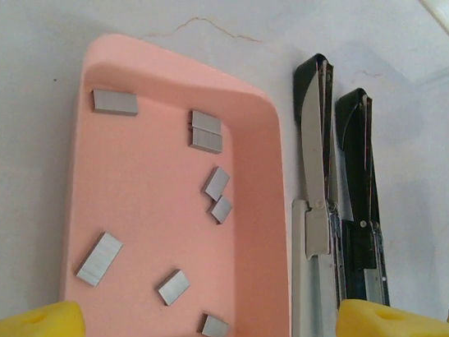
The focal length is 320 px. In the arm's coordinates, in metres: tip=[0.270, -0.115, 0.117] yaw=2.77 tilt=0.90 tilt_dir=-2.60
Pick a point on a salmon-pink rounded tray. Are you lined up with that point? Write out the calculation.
Salmon-pink rounded tray: pixel (137, 177)
Where the gripper would land if it went straight down: (96, 296)
Error right in the image ~ 0.020 m
Error up in the image ~ 0.069 m
Image right, in the arm's axes = (cos(yaw), sin(yaw)) = (cos(2.77), sin(2.77)) = (-0.932, 0.363)
Image up, in the arm's axes = (-sin(yaw), cos(yaw)) = (-0.363, -0.932)
Move = error right * image right + error up * image up = 0.020 * (-0.932, 0.363) + 0.069 * (-0.363, -0.932) = (-0.044, -0.057) m
Target = tip + move = (0.270, -0.115) + (-0.044, -0.057) = (0.226, -0.172) m
Length of the move = sqrt((-0.044)**2 + (-0.057)**2) = 0.072 m
Lined up (within 0.02 m)? 0.072 >= 0.02, so no
